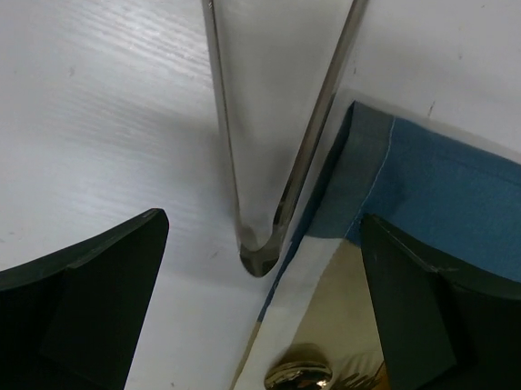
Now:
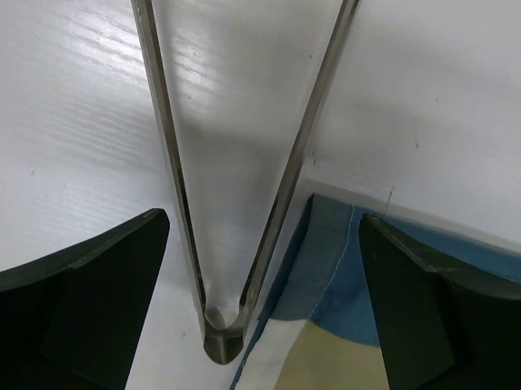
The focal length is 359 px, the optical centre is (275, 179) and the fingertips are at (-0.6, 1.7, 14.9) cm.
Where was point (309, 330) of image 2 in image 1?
[344, 250]
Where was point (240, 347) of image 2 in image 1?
[275, 263]
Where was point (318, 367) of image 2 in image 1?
[351, 292]
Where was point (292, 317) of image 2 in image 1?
[327, 236]
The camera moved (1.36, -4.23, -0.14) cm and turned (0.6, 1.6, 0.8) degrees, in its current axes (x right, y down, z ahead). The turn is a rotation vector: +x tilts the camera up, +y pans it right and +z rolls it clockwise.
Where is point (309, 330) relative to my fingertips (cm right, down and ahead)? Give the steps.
In image 1: (344, 250)
Lens distortion: small
Corrected for the turn = (344, 250) rotated by (-0.6, -1.6, -0.8) degrees = (335, 253)
Disparity in y = 253 - 330 = -77 px
Pixels from centre = 253 - 179 = 74 px
Depth = (focal length × move down - pixels from centre × move ahead) / disparity = (359 × (-4.23) - 74 × (-0.14)) / (-77) = (-1518.57 - (-10.36)) / (-77) = -1508.21 / (-77) = 19.6 cm
Right of the camera = (x - centre x) × depth / focal length = (309 - 275) × 19.6 / 359 = 1.9 cm
Down from the camera = (y - centre y) × depth / focal length = (330 - 179) × 19.6 / 359 = 8.2 cm
Offset = (right, down, depth) - fingertips = (1.9, 8.2, 19.6) - (-0.6, 1.7, 14.9) = (2.5, 6.5, 4.7) cm
If I closed now, would that point be between the fingertips? no
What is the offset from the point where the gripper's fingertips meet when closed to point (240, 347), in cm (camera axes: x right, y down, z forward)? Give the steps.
In image 1: (275, 263)
Lens distortion: small
Corrected for the turn = (275, 263) rotated by (-0.6, -1.6, -0.8) degrees = (266, 267)
Disparity in y = 267 - 347 = -80 px
Pixels from centre = 267 - 179 = 88 px
Depth = (focal length × move down - pixels from centre × move ahead) / disparity = (359 × (-4.23) - 88 × (-0.14)) / (-80) = (-1518.57 - (-12.32)) / (-80) = -1506.25 / (-80) = 18.8 cm
Right of the camera = (x - centre x) × depth / focal length = (240 - 275) × 18.8 / 359 = -1.8 cm
Down from the camera = (y - centre y) × depth / focal length = (347 - 179) × 18.8 / 359 = 8.8 cm
Offset = (right, down, depth) - fingertips = (-1.8, 8.8, 18.8) - (-0.6, 1.7, 14.9) = (-1.2, 7.1, 3.9) cm
If I closed now, would that point be between the fingertips? no
